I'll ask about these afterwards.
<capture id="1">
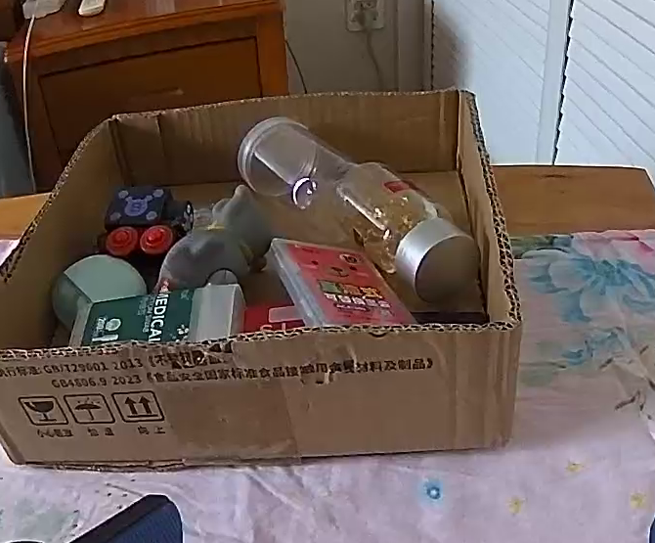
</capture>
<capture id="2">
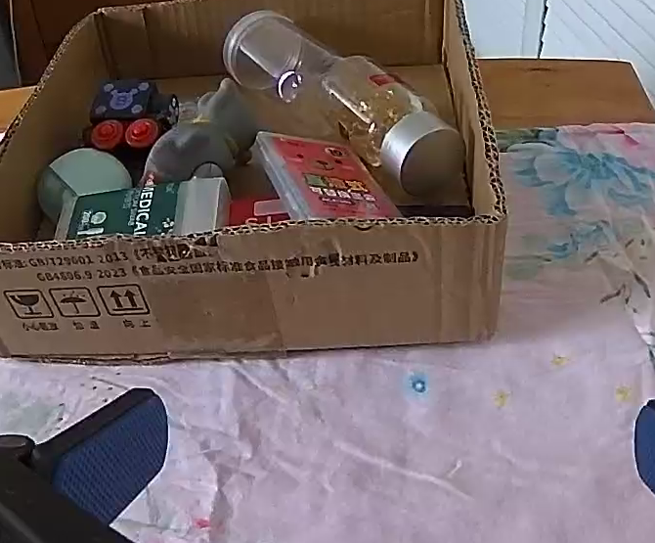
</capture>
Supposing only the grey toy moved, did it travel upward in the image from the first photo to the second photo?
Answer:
yes
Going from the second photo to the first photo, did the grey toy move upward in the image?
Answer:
no
